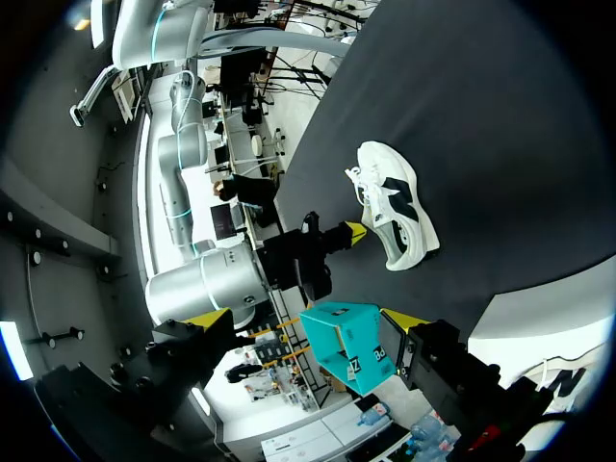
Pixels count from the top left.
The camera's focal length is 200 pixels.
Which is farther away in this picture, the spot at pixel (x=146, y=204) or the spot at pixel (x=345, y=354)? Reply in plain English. Between the spot at pixel (x=146, y=204) and the spot at pixel (x=345, y=354), the more distant from the lens is the spot at pixel (x=146, y=204).
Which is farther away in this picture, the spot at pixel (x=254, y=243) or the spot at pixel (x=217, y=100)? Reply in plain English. Between the spot at pixel (x=254, y=243) and the spot at pixel (x=217, y=100), the more distant from the lens is the spot at pixel (x=217, y=100).
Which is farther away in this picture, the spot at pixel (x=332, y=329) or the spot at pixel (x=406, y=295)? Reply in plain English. Between the spot at pixel (x=332, y=329) and the spot at pixel (x=406, y=295), the more distant from the lens is the spot at pixel (x=332, y=329).
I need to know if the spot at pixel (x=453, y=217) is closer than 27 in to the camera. yes
